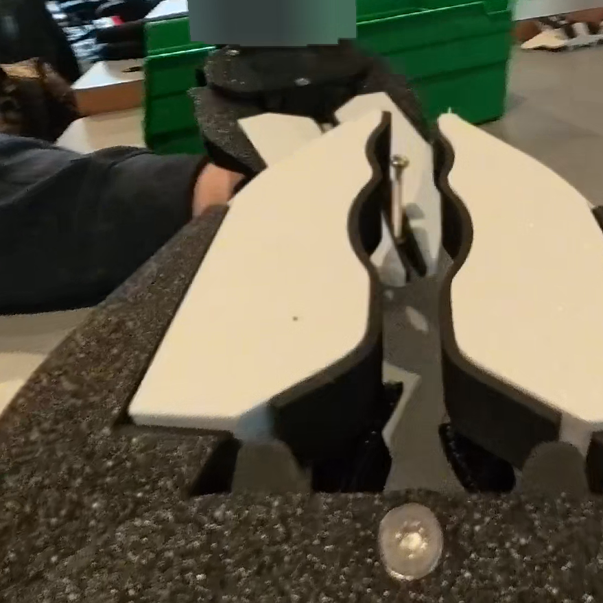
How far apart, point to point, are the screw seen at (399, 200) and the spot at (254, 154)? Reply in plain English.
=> As the crow flies, the screw seen at (399, 200) to the spot at (254, 154) is 2.3 inches.
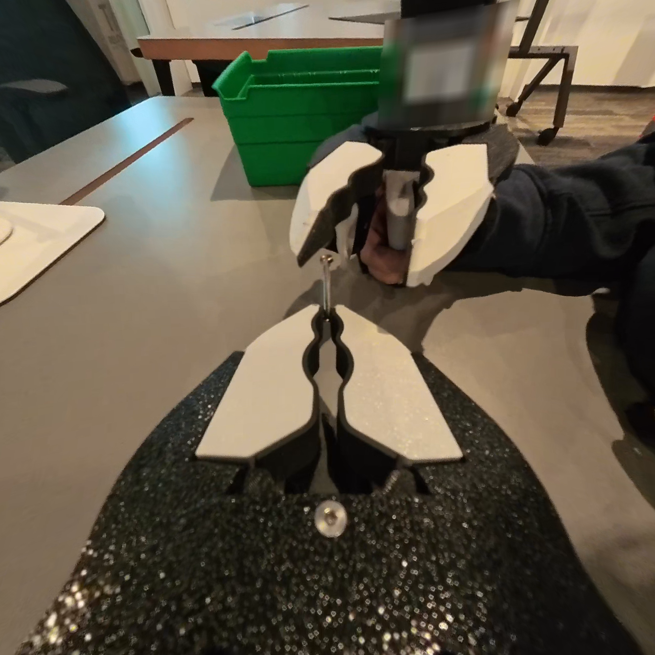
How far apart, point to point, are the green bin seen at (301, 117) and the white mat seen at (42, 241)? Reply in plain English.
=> As the crow flies, the green bin seen at (301, 117) to the white mat seen at (42, 241) is 11.8 inches.
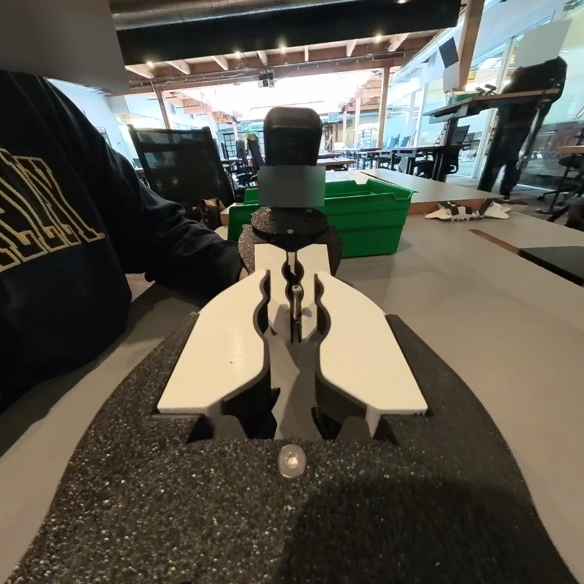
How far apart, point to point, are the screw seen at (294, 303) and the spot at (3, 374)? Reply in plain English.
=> As the crow flies, the screw seen at (294, 303) to the spot at (3, 374) is 9.0 inches.
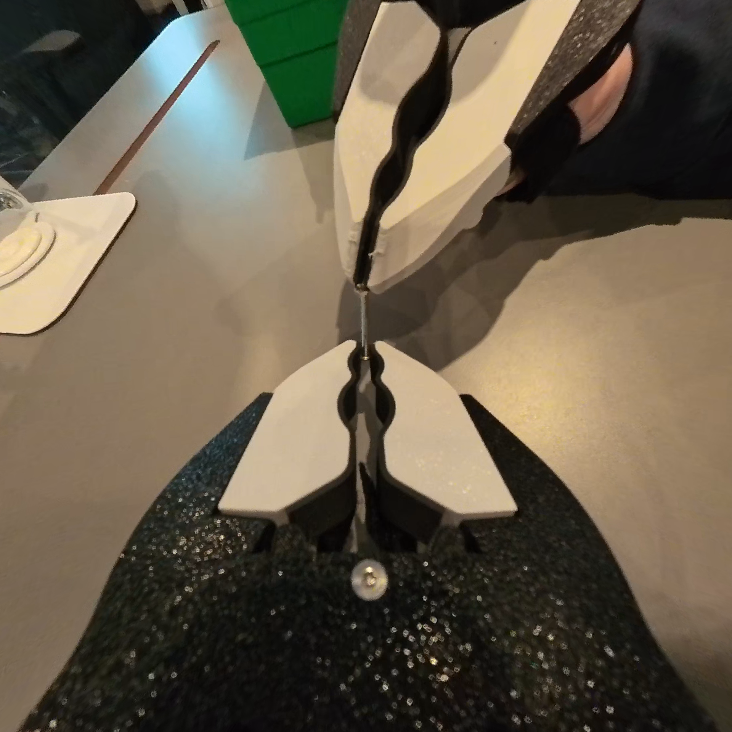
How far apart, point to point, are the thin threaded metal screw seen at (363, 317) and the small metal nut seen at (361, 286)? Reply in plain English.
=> As the crow flies, the thin threaded metal screw seen at (363, 317) to the small metal nut seen at (361, 286) is 1.6 inches.
